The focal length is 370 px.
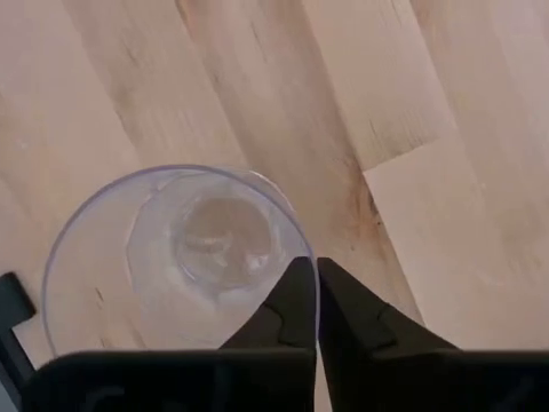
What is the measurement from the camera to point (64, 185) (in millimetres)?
178

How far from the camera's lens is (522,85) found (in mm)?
155

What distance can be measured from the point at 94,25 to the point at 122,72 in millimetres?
23

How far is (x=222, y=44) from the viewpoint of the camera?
162 millimetres

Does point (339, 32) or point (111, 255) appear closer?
point (339, 32)

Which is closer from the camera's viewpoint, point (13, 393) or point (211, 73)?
point (211, 73)

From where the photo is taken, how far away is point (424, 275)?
0.171 metres

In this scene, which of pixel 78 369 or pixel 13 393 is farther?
pixel 13 393

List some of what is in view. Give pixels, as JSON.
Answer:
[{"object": "clear cup", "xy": [178, 275]}]

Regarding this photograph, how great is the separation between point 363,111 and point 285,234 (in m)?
0.064

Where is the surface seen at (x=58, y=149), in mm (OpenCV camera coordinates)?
(-101, -26, 175)

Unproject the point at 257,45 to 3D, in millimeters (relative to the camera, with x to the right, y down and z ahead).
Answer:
(-7, -70, 161)

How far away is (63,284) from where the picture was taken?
184 millimetres

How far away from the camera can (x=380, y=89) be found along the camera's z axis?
0.525 ft

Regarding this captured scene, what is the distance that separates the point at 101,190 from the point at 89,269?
4.0 centimetres

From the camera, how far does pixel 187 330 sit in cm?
18.0

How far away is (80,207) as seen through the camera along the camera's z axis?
17.8 cm

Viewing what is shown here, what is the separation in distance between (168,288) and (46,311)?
0.065 meters
